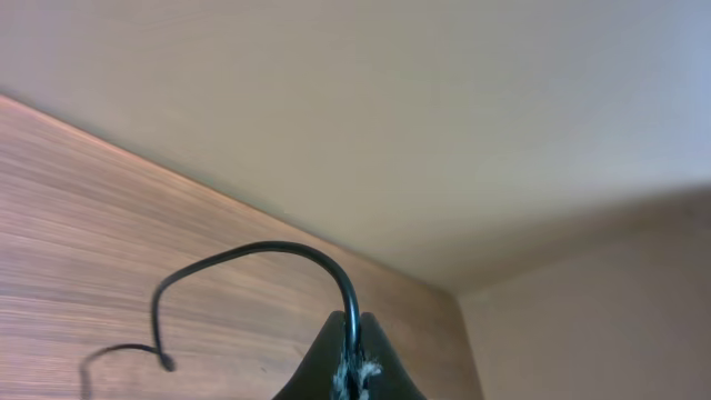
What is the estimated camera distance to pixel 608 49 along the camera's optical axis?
469mm

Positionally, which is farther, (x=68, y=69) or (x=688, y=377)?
(x=688, y=377)

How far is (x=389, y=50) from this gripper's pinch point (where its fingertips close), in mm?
427

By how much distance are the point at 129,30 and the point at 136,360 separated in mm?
389

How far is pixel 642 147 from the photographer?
632mm

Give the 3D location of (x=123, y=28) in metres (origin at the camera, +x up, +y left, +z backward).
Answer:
(0.199, 0.267, -0.410)

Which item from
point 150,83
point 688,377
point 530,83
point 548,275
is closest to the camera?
point 150,83

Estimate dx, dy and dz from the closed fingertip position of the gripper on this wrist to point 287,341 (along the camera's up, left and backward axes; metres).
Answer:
(-0.201, 0.114, -0.505)

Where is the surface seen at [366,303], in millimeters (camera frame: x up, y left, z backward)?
(-227, -22, -798)

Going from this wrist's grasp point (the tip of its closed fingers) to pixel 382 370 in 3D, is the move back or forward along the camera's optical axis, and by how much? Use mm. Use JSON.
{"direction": "back", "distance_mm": 33}

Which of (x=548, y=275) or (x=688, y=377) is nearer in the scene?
(x=688, y=377)

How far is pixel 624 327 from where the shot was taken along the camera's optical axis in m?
0.821

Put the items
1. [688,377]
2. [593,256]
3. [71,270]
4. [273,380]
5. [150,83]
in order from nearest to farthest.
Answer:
[71,270] → [150,83] → [273,380] → [688,377] → [593,256]

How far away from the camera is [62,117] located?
498mm

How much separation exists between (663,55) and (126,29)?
685 millimetres

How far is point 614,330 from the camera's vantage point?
83.2cm

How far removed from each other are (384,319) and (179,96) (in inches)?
24.10

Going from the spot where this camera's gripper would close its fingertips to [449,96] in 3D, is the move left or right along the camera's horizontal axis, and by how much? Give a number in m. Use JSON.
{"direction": "right", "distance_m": 0.135}

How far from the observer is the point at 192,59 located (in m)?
0.447

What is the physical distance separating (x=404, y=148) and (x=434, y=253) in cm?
38.8

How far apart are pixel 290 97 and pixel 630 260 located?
880mm

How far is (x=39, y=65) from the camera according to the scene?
0.437m

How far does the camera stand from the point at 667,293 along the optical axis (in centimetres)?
79.0

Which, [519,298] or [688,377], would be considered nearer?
[688,377]

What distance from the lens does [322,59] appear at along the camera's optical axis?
1.506ft

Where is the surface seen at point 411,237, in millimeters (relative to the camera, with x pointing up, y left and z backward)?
(-83, -127, -830)

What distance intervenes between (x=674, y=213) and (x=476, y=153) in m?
0.580
